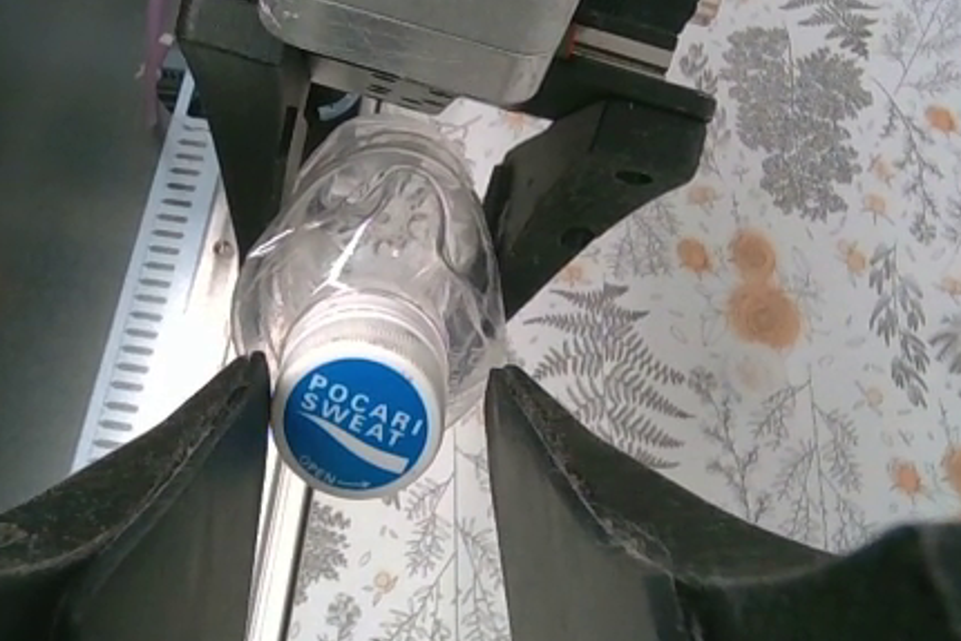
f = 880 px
How far does the white cap sit from the gripper fingertips? Tell me briefly. 6 millimetres.
